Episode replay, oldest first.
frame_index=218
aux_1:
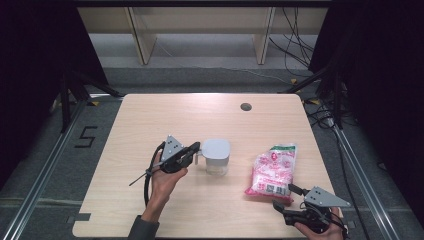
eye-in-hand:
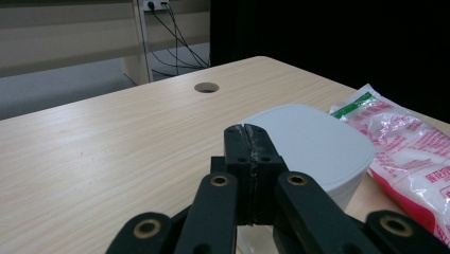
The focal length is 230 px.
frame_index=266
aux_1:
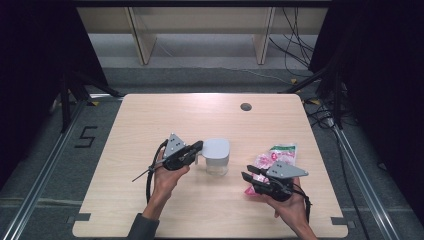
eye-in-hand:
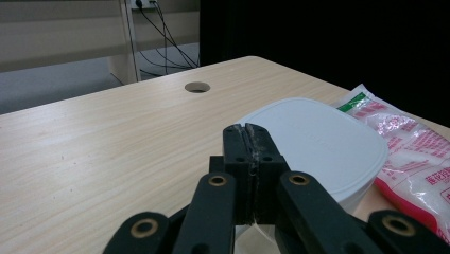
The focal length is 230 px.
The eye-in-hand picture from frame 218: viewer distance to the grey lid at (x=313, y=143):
13 centimetres
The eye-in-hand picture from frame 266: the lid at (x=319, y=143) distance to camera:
13 centimetres
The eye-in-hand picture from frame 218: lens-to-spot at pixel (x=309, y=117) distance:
16 centimetres
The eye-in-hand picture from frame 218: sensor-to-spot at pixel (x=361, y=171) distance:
11 centimetres
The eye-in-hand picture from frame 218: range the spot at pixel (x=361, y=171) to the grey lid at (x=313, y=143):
3 centimetres
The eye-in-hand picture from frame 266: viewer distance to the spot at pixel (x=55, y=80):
188 centimetres
